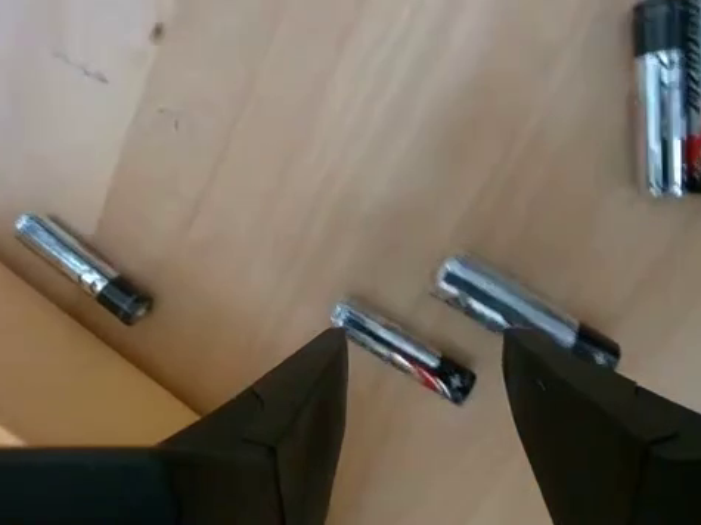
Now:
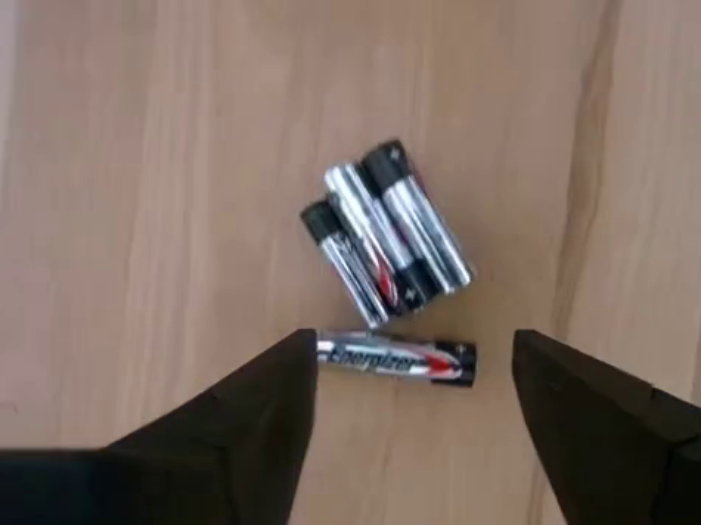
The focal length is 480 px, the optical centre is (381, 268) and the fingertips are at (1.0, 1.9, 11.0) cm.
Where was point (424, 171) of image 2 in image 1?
out of view
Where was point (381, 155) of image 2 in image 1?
out of view
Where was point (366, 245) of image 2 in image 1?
out of view
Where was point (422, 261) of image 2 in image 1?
out of view
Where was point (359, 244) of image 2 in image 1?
[698, 77]
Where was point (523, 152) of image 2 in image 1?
out of view
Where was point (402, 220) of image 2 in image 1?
out of view
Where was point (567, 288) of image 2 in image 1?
out of view
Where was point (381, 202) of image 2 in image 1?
out of view
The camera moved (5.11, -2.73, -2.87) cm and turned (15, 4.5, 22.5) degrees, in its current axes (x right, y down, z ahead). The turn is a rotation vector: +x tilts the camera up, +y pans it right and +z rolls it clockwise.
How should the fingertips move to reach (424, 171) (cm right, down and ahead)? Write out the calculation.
In image 1: out of view, so can't triangulate
Estimated depth ≈ 15.4 cm
Right of the camera = (x − centre x) × depth / focal length = (424 − 381) × 15.4 / 480 = 1.4 cm
Down from the camera = (y − centre y) × depth / focal length = (171 − 268) × 15.4 / 480 = -3.1 cm
Offset = (right, down, depth) − fingertips = (1.4, -3.1, 15.4) − (1.0, 1.9, 11.0) = (0.4, -5.0, 4.4) cm
Would closing now pinch that exact spot? no
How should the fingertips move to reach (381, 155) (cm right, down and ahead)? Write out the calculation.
In image 1: out of view, so can't triangulate
Estimated depth ≈ 14.3 cm
Right of the camera = (x − centre x) × depth / focal length = (381 − 381) × 14.3 / 480 = 0.0 cm
Down from the camera = (y − centre y) × depth / focal length = (155 − 268) × 14.3 / 480 = -3.4 cm
Offset = (right, down, depth) − fingertips = (0.0, -3.4, 14.3) − (1.0, 1.9, 11.0) = (-1.0, -5.3, 3.3) cm
Would closing now pinch that exact spot? no
